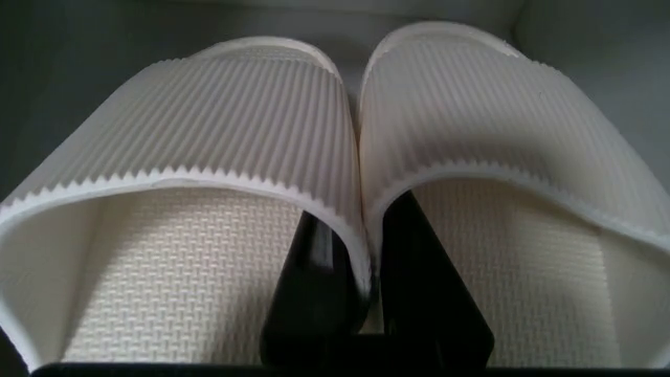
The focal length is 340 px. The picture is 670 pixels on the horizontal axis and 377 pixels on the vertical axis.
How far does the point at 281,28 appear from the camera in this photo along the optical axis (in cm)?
29.5

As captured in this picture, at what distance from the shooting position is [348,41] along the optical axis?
0.891 feet

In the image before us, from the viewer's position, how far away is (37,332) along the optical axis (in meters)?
0.100

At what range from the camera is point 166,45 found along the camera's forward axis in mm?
280
